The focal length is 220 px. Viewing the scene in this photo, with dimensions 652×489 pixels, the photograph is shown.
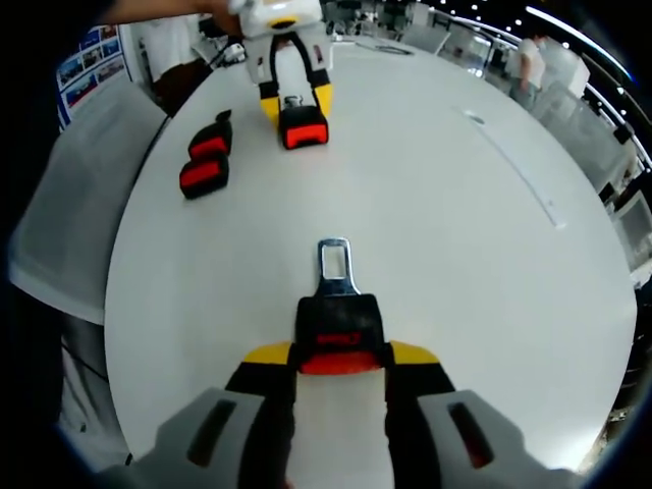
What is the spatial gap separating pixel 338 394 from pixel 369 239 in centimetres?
11.6

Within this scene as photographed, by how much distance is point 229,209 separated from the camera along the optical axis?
18.2cm

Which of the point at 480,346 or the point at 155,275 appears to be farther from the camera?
the point at 155,275

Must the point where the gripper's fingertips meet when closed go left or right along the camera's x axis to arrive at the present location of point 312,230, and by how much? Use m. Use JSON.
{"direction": "left", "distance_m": 0.021}

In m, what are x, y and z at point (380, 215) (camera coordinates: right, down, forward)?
(0.040, -0.030, 0.178)

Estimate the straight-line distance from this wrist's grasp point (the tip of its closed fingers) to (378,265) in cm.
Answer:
6.7

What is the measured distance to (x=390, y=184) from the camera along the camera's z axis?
0.195 m

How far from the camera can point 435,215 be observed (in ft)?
0.590

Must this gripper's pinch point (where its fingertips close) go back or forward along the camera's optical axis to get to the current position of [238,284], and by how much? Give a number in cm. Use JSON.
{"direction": "forward", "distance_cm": 2.4}

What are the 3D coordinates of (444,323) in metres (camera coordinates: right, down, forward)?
(0.082, 0.054, 0.137)

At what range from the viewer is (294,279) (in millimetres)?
153

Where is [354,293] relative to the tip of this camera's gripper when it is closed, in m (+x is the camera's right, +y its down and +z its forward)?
(0.010, -0.032, 0.018)

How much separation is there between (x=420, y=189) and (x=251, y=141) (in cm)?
20.8

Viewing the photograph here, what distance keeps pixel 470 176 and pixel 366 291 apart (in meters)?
0.192

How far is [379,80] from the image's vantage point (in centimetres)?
35.2

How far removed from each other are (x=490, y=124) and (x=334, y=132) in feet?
1.144

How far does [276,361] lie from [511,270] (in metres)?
0.212

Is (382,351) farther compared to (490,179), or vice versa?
(490,179)

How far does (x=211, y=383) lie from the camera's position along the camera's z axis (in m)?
0.114

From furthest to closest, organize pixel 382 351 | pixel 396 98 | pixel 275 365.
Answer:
1. pixel 396 98
2. pixel 382 351
3. pixel 275 365

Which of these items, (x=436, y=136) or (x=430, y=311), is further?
(x=436, y=136)

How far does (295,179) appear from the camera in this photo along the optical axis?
197 mm

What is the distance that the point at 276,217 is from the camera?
0.581 ft

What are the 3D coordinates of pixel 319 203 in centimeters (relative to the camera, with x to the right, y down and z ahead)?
(-1.2, -4.1, 18.4)

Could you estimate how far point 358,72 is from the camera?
0.378 metres

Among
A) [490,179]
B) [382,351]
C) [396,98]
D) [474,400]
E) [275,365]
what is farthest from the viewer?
[396,98]

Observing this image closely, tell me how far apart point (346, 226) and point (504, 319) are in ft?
0.531
